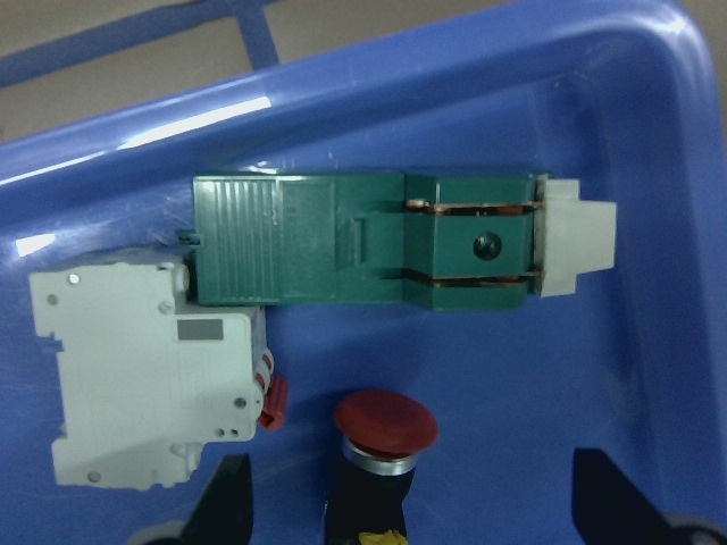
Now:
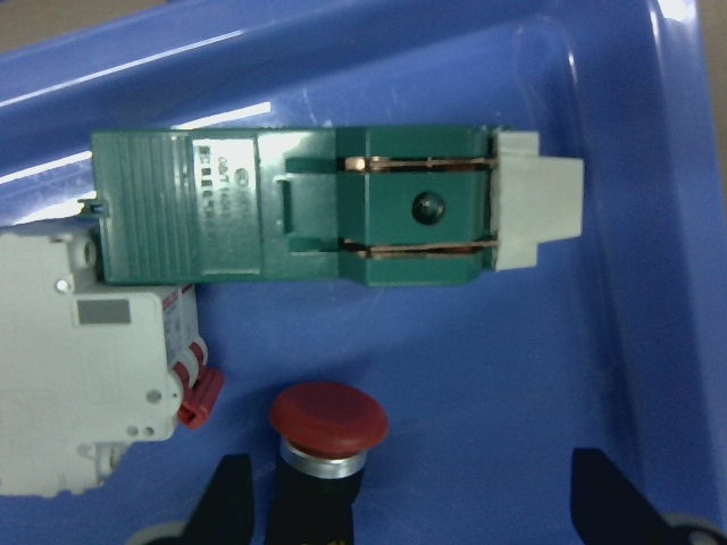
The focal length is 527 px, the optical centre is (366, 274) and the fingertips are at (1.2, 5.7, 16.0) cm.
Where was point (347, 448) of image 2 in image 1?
[402, 449]
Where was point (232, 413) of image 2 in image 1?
[296, 416]
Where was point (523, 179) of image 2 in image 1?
[565, 220]
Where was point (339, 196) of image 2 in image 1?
[405, 233]
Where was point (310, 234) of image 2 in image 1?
[380, 264]
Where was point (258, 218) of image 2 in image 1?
[335, 250]
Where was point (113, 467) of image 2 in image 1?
[196, 463]
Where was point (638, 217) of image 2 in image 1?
[657, 235]
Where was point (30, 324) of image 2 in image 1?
[135, 339]
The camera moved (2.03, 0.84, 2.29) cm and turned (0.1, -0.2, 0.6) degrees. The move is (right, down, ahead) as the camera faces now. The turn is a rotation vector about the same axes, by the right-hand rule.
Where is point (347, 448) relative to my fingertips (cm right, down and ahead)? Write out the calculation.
Same point in image 1: (402, 449)
Lens distortion: small
Corrected for the turn = (402, 449) rotated by (-0.1, 0.2, -0.6) degrees = (406, 450)
Shift in x = 406 − 347 = 59 px
Pixels from centre = 406 − 366 = 40 px
Depth = (focal length × move right − pixels from centre × move ahead) ÷ shift = (527 × 2.03 − 40 × 2.29) ÷ 59 = (1069.81 − 91.6) ÷ 59 = 978.21 ÷ 59 = 16.6 cm
Right of the camera = (x − centre x) × depth ÷ focal length = (347 − 366) × 16.6 ÷ 527 = -0.6 cm
Down from the camera = (y − centre y) × depth ÷ focal length = (448 − 274) × 16.6 ÷ 527 = 5.5 cm
From the fingertips = (right, down, depth) − fingertips = (-0.6, 5.5, 16.6) − (1.2, 5.7, 16.0) = (-1.8, -0.2, 0.6) cm
Between the fingers? maybe
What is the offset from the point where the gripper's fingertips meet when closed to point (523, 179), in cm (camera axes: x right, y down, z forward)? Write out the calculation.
Same point in image 1: (565, 220)
Lens distortion: small
Corrected for the turn = (565, 220) rotated by (-0.1, 0.2, -0.6) degrees = (566, 219)
Shift in x = 566 − 523 = 43 px
Pixels from centre = 566 − 366 = 200 px
Depth = (focal length × move right − pixels from centre × move ahead) ÷ shift = (527 × 2.03 − 200 × 2.29) ÷ 43 = (1069.81 − 458) ÷ 43 = 611.81 ÷ 43 = 14.2 cm
Right of the camera = (x − centre x) × depth ÷ focal length = (523 − 366) × 14.2 ÷ 527 = 4.2 cm
Down from the camera = (y − centre y) × depth ÷ focal length = (179 − 274) × 14.2 ÷ 527 = -2.6 cm
From the fingertips = (right, down, depth) − fingertips = (4.2, -2.6, 14.2) − (1.2, 5.7, 16.0) = (3.0, -8.3, -1.8) cm
Between the fingers? no
